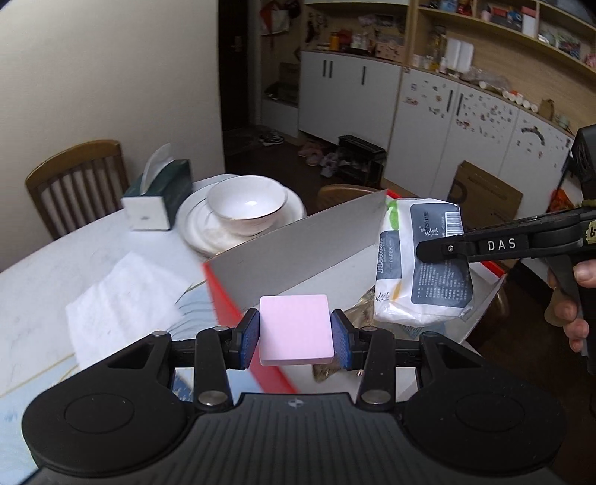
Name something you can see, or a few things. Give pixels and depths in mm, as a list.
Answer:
- white bowl (248, 203): 429 mm
- box (298, 254): 352 mm

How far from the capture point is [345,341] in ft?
0.359

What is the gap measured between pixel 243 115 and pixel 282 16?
49.20 inches

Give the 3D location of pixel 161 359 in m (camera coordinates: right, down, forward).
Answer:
(-0.042, 0.035, 0.076)

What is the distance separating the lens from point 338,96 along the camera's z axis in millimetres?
2018

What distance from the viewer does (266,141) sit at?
2.655 meters

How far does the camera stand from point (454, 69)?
1.420 m

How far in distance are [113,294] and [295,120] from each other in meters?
2.584

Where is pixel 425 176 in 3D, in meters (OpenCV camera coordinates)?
(0.915, -0.508, 1.766)

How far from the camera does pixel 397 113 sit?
170.7 centimetres

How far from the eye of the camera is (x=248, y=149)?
2.601 meters

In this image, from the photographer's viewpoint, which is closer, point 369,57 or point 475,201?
point 475,201

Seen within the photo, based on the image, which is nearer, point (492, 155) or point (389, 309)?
point (389, 309)

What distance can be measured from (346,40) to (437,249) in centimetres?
255.0

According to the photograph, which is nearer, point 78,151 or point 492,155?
point 78,151

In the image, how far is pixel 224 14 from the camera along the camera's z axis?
2.018 metres

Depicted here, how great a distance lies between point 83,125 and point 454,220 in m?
1.211

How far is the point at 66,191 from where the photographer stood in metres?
0.850
